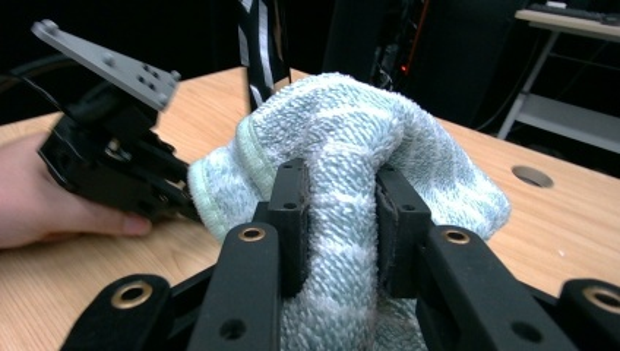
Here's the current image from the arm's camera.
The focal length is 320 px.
Of the surface at (x=16, y=290) and the surface at (x=527, y=91), the one nearer the lens is the surface at (x=16, y=290).
Depth-wise, of the surface at (x=43, y=242) and the surface at (x=416, y=266), the nearer is the surface at (x=416, y=266).
The camera's distance to the surface at (x=244, y=106) comes out to 50.7 cm.
Judging by eye, the surface at (x=97, y=258) is 24.7 cm from the camera.
The 3D distance between the surface at (x=527, y=91) and the surface at (x=244, y=106) comes to 160.0 cm.
The surface at (x=448, y=252) sits 6.4 cm from the camera.
A straight line from the surface at (x=97, y=258) to the surface at (x=416, y=266) would be 26.1 cm long.
